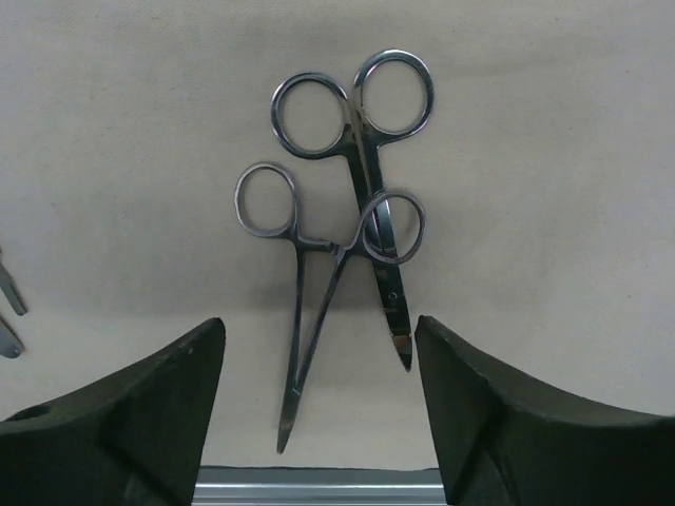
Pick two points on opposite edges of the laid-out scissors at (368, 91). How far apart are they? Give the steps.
True size: about 4.5 cm
Opposite edges: (312, 160), (402, 51)
Size in the image = sqrt((402 - 312)^2 + (160 - 51)^2) = 141 px
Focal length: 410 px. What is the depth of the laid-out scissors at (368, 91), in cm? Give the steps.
Distance = focal length * true size / size in the image = 410 * 4.5 / 141 = 13.1 cm
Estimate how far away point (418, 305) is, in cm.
17.4
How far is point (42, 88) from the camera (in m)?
0.134
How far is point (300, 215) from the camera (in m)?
0.155
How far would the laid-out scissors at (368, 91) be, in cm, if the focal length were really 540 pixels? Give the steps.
Distance = focal length * true size / size in the image = 540 * 4.5 / 141 = 17.2 cm
